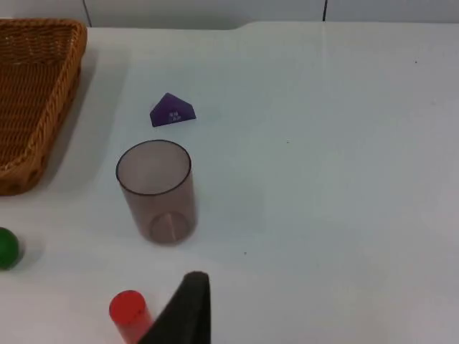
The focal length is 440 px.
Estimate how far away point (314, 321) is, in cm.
40.6
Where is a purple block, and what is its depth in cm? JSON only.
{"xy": [171, 110], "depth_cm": 57.6}
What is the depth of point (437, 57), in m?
0.67
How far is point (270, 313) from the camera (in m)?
0.41
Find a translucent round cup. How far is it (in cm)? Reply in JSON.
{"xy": [153, 171], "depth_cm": 45.0}
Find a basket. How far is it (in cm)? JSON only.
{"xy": [41, 50], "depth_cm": 64.4}
